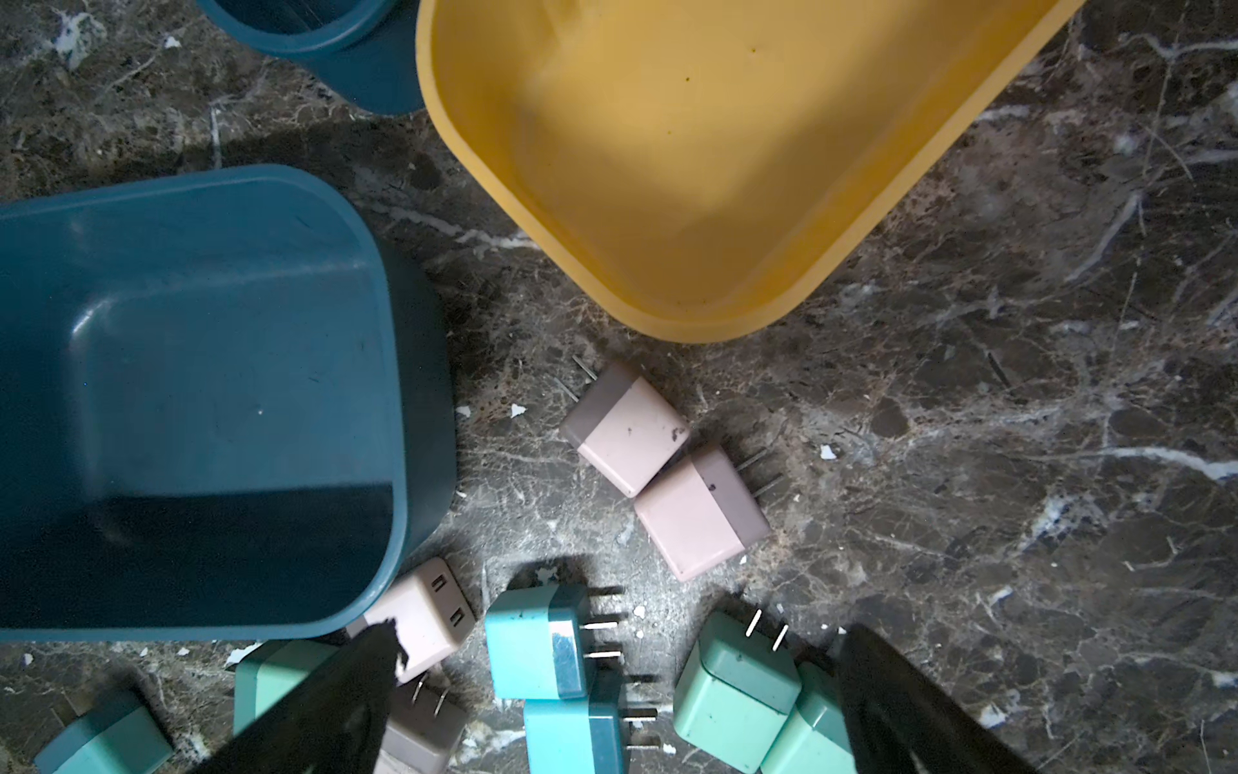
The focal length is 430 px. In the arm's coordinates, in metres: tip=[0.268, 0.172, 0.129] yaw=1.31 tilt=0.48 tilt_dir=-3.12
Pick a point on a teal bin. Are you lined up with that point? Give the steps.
Teal bin: pixel (229, 426)
Where the gripper would land: (645, 518)
Offset right in the picture ≈ -0.228 m
Offset up in the picture ≈ 0.030 m
Picture right, in the arm's axes = (cos(yaw), sin(yaw)) = (cos(1.31), sin(1.31)) = (0.258, 0.966)
Picture up, in the arm's axes = (-sin(yaw), cos(yaw)) = (-0.966, 0.258)
Move = offset right × picture right + offset up × picture up = -0.228 × (0.258, 0.966) + 0.030 × (-0.966, 0.258) = (-0.088, -0.213) m
Target = tip + move = (0.268, 0.172) + (-0.088, -0.213) = (0.180, -0.041) m
Length of the move = √((-0.088)² + (-0.213)²) = 0.230 m
Lined up (within 0.02 m)? 0.230 ≥ 0.02, so no
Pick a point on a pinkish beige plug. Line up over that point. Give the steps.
Pinkish beige plug: pixel (698, 511)
Where the gripper would land: (645, 518)
Offset right in the picture ≈ 0.022 m
Offset up in the picture ≈ 0.004 m
Picture right, in the arm's axes = (cos(yaw), sin(yaw)) = (cos(1.31), sin(1.31)) = (0.258, 0.966)
Picture up, in the arm's axes = (-sin(yaw), cos(yaw)) = (-0.966, 0.258)
Move = offset right × picture right + offset up × picture up = 0.022 × (0.258, 0.966) + 0.004 × (-0.966, 0.258) = (0.002, 0.022) m
Target = tip + move = (0.268, 0.172) + (0.002, 0.022) = (0.270, 0.194) m
Length of the move = √(0.002² + 0.022²) = 0.022 m
Lined up before moving (within 0.02 m)? 0.022 ≥ 0.02, so no
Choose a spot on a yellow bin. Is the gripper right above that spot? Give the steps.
Yellow bin: pixel (698, 143)
Where the gripper would land: (645, 518)
Offset right in the picture ≈ 0.021 m
Offset up in the picture ≈ 0.158 m
Picture right, in the arm's axes = (cos(yaw), sin(yaw)) = (cos(1.31), sin(1.31)) = (0.258, 0.966)
Picture up, in the arm's axes = (-sin(yaw), cos(yaw)) = (-0.966, 0.258)
Move = offset right × picture right + offset up × picture up = 0.021 × (0.258, 0.966) + 0.158 × (-0.966, 0.258) = (-0.147, 0.061) m
Target = tip + move = (0.268, 0.172) + (-0.147, 0.061) = (0.121, 0.233) m
Length of the move = √((-0.147)² + 0.061²) = 0.159 m
Lined up (within 0.02 m)? 0.159 ≥ 0.02, so no
